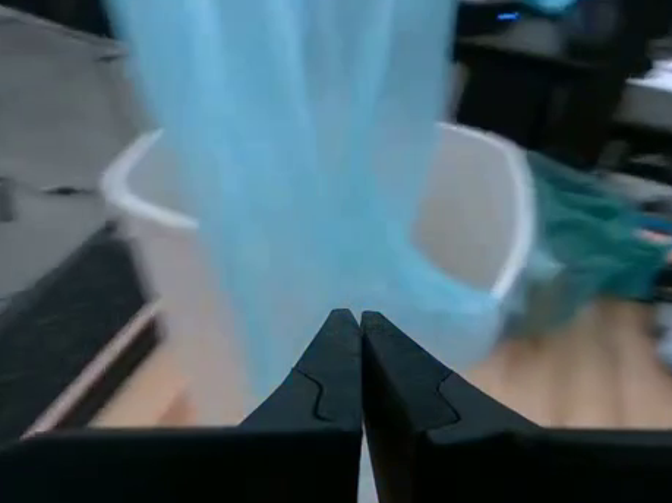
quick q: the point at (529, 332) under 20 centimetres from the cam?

No

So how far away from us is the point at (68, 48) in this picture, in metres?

About 3.163 metres

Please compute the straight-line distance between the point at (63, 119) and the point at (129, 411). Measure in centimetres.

About 252.8 centimetres

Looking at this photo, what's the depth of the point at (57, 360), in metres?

About 0.751 metres

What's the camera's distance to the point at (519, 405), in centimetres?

About 50.4 centimetres

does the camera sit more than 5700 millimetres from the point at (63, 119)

No

